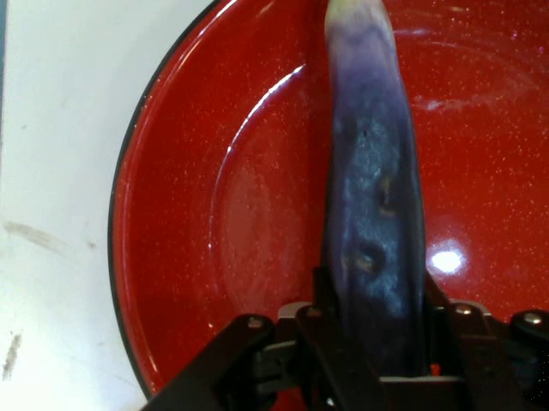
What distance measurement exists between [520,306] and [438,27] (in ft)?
0.404

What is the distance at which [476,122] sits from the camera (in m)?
0.224

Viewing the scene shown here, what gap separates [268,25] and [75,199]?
117 millimetres

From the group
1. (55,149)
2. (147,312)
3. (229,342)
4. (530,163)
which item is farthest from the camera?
(55,149)

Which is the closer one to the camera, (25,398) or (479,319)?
(479,319)

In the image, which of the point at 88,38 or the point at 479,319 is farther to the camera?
the point at 88,38

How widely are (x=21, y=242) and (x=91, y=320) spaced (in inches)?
1.93

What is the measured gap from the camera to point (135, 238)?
0.667 feet

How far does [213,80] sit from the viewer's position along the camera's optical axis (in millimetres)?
221

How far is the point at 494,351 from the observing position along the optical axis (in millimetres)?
110

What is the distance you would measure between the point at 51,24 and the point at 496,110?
0.211 m

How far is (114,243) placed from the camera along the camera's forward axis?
7.82 inches

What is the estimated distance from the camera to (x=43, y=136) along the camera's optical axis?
0.245m

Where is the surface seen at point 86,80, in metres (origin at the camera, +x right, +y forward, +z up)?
(-0.089, 0.248, 0.059)

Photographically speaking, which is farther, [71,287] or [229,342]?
[71,287]

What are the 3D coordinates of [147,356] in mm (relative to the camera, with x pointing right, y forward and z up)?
(-47, 192, -56)

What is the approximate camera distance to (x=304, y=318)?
0.130 metres

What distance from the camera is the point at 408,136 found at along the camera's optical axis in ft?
0.560

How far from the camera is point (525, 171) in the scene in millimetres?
219

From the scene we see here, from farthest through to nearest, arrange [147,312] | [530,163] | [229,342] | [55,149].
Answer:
[55,149] > [530,163] > [147,312] > [229,342]

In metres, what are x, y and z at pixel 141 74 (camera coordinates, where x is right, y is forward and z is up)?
(-0.063, 0.246, 0.062)

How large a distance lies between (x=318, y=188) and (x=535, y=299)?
0.098 meters

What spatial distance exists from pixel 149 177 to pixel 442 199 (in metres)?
0.122
